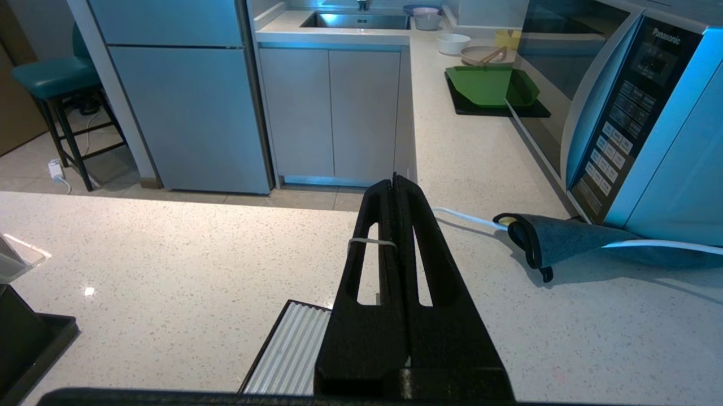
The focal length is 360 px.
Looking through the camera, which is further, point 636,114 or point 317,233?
point 317,233

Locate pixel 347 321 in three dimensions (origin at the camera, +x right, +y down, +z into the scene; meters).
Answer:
(-0.003, 0.025, 0.077)

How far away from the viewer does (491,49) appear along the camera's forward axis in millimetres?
1141

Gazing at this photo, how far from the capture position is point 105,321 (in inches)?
16.10

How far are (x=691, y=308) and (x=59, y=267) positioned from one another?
782 millimetres

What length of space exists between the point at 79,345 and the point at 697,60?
684 millimetres

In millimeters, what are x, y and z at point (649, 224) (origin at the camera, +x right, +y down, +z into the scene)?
(356, 25, 446)

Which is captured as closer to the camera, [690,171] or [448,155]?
[690,171]

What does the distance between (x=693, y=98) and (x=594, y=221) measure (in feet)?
0.56

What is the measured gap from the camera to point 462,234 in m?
0.52

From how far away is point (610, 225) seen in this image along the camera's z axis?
45.3 centimetres

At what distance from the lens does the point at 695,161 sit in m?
0.39

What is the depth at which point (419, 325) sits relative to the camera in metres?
0.07

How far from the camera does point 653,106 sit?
378mm

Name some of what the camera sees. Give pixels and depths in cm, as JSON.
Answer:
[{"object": "grey mitt", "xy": [565, 239], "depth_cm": 43.0}]

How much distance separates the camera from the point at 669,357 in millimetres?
370

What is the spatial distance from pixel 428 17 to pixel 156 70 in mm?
1109

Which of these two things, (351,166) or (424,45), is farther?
(351,166)
